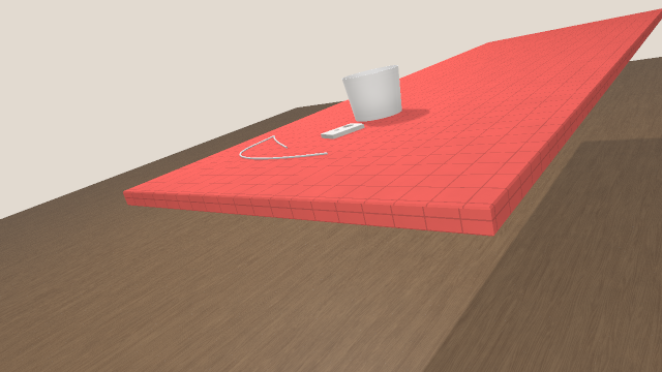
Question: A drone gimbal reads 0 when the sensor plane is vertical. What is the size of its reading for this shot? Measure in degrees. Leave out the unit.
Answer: 17

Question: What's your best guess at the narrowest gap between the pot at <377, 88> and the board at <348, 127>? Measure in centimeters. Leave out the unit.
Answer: 4.4

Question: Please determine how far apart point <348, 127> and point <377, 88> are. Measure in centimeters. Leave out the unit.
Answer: 11.0

